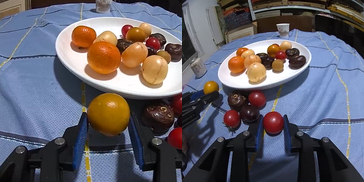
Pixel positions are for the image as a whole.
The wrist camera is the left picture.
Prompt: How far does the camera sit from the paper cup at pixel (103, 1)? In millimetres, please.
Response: ~414 mm

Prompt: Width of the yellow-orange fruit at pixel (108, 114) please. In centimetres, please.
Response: ~4 cm

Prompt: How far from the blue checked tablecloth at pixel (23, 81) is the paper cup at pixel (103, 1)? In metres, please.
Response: ~0.39 m

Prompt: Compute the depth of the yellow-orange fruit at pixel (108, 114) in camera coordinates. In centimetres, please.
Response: ~10 cm

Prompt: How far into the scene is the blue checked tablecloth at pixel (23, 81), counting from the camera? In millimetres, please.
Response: ~174 mm

